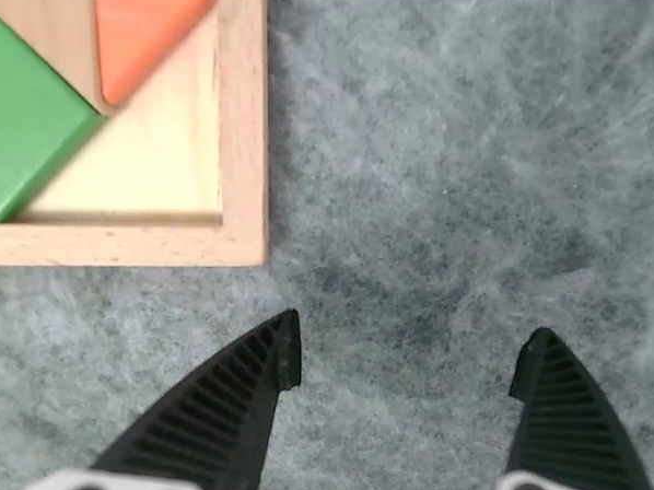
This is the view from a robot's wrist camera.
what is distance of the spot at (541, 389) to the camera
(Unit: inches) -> 3.9 inches
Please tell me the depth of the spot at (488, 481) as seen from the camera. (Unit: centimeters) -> 14.7 centimeters
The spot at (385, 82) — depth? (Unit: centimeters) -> 12.3 centimeters
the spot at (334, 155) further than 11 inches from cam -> no
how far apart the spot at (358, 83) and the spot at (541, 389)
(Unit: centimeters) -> 8.1 centimeters
